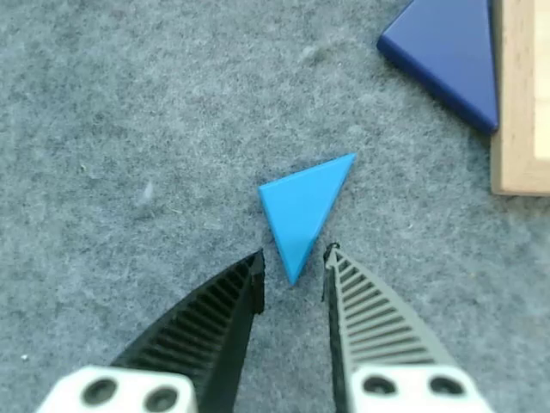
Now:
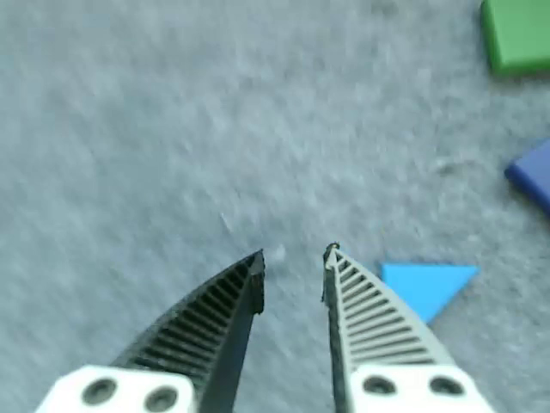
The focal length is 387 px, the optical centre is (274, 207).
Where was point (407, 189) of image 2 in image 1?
[278, 88]
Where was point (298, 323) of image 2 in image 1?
[186, 261]
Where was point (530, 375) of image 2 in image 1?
[427, 260]
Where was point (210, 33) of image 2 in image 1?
out of view
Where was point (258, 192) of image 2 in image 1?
[116, 126]
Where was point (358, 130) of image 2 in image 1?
[214, 30]
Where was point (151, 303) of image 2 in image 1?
[25, 276]
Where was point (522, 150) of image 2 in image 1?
[394, 17]
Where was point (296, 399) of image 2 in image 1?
hidden
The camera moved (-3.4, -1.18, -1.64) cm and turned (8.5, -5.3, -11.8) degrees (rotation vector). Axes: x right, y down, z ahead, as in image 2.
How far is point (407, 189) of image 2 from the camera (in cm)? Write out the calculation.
Same point in image 1: (278, 88)
Lens distortion: small
Without the rotation = (278, 88) rotated by (-8.5, 5.3, 11.8) degrees = (331, 154)
Parallax in x = 331 - 407 = -76 px
Pixels from centre = 331 - 274 = 57 px
Depth = (focal length * move right - pixels from centre * move ahead) / parallax = (387 * (-3.4) - 57 * (-1.64)) / (-76) = (-1315.8 - (-93.48)) / (-76) = -1222.32 / (-76) = 16.1 cm
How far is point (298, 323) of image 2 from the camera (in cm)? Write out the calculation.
Same point in image 1: (186, 261)
Lens distortion: small
Without the rotation = (186, 261) rotated by (-8.5, 5.3, 11.8) degrees = (206, 303)
Parallax in x = 206 - 298 = -92 px
Pixels from centre = 206 - 274 = -68 px
Depth = (focal length * move right - pixels from centre * move ahead) / parallax = (387 * (-3.4) - (-68) * (-1.64)) / (-92) = (-1315.8 - 111.52) / (-92) = -1427.32 / (-92) = 15.5 cm
